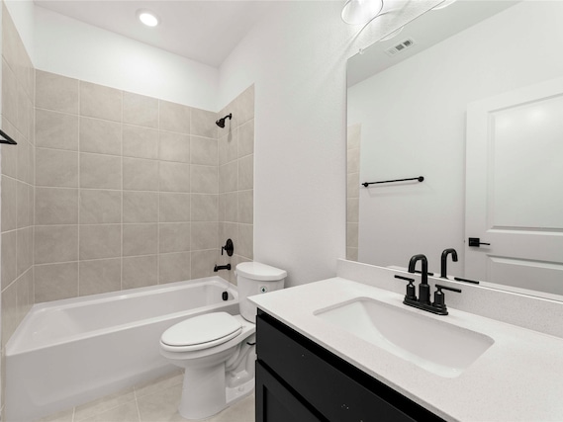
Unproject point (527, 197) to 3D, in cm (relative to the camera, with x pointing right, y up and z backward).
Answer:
(73, 4, -75)

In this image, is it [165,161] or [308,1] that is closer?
[308,1]

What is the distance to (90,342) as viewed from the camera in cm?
143

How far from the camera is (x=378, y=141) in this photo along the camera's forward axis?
45.7 inches

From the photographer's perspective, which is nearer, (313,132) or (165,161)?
(313,132)

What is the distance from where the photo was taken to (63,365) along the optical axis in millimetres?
1366

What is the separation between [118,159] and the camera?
80.2 inches

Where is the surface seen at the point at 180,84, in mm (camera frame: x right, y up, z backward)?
(-957, 1200, -2329)

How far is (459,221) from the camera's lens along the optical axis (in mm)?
900

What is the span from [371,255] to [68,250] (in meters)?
2.16

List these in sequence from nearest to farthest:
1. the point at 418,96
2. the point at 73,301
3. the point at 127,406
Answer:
the point at 418,96 → the point at 127,406 → the point at 73,301

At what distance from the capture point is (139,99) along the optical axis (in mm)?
2117

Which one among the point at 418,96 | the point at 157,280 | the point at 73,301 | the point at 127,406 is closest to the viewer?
the point at 418,96

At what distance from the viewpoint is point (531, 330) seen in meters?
0.71

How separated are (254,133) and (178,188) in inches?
36.4

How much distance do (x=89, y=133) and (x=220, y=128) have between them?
43.1 inches

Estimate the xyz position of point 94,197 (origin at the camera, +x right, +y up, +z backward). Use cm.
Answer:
(-149, 11, -195)

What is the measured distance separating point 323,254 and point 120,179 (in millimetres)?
1786

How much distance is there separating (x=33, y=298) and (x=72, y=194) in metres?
0.79

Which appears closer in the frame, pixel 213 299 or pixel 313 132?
pixel 313 132

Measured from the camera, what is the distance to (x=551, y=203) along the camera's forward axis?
716 mm

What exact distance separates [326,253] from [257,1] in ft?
5.85

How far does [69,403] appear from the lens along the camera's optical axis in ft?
4.56
